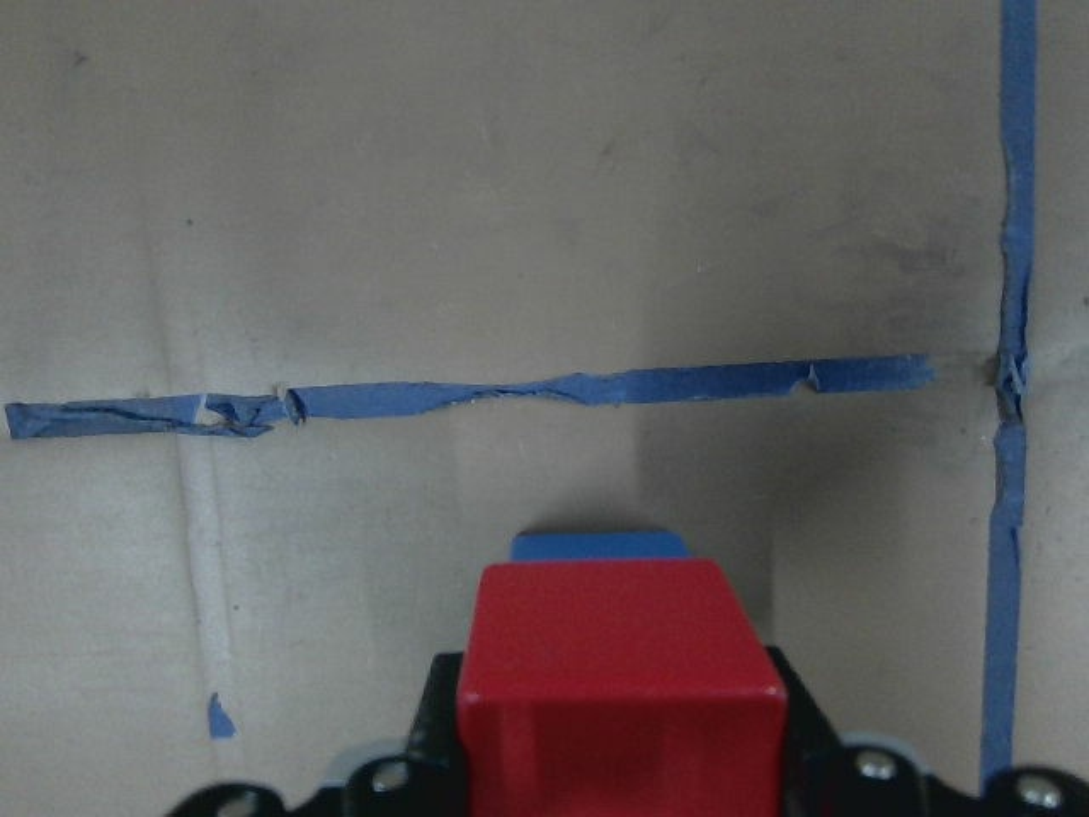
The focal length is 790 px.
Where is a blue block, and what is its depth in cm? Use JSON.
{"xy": [601, 545], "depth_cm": 22.2}
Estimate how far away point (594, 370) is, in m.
0.227
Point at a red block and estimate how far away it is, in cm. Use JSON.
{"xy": [618, 656], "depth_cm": 12.9}
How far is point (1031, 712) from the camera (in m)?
0.243
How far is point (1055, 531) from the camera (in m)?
0.234
